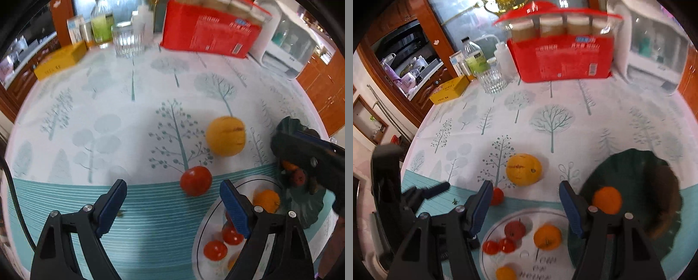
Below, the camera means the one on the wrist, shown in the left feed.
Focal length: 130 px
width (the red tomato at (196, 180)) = 0.036m
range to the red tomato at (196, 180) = 0.134m
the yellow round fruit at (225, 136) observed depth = 0.138m
